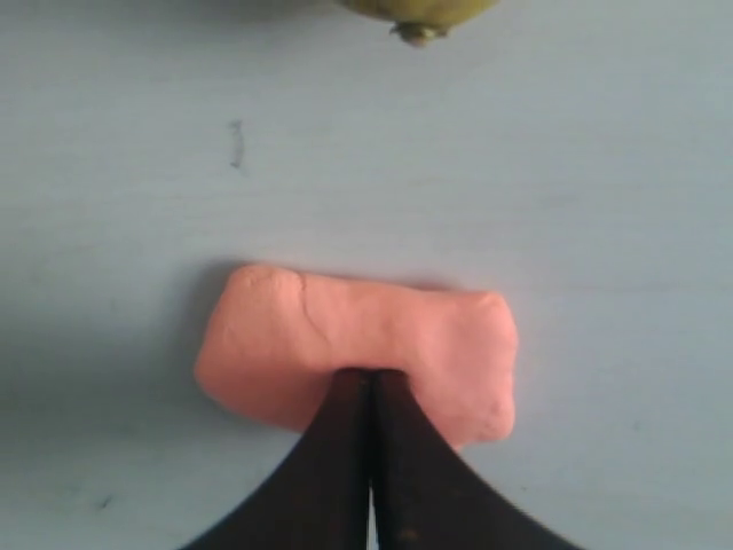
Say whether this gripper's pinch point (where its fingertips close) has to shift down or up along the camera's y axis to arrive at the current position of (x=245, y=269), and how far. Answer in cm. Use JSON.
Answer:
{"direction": "up", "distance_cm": 3.0}

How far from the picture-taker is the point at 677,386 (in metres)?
0.127

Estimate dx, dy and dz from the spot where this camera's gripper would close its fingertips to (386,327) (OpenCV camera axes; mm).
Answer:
(3, -18, -4)

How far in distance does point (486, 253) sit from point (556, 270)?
0.61 inches

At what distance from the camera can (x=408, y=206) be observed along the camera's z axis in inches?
4.77

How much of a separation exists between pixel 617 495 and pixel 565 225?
69mm

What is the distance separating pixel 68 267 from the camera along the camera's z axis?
133 mm

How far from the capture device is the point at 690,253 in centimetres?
11.9

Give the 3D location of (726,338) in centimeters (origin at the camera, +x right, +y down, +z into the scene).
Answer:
(7.8, 1.8, 12.3)

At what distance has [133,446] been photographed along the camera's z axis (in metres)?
0.146

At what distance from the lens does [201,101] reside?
0.119 m

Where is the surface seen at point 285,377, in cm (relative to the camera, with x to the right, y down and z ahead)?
(-1.7, 2.6, 11.9)

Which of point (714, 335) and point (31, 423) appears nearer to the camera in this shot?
point (714, 335)

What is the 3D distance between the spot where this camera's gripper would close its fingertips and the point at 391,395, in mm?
21

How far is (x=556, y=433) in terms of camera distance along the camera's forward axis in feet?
0.437

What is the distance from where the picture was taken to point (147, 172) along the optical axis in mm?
125

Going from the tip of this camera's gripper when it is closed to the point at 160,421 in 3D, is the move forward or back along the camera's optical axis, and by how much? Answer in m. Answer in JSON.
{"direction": "forward", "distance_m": 0.023}

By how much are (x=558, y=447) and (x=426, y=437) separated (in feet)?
0.202

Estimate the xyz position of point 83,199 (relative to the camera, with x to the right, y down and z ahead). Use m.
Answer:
(-0.063, -0.012, 0.128)

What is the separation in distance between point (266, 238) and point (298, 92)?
1.28 inches

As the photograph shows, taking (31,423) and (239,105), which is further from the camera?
(31,423)

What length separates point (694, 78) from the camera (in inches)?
4.30

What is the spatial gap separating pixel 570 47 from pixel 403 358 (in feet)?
0.227

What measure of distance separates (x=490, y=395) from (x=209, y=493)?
0.080 m
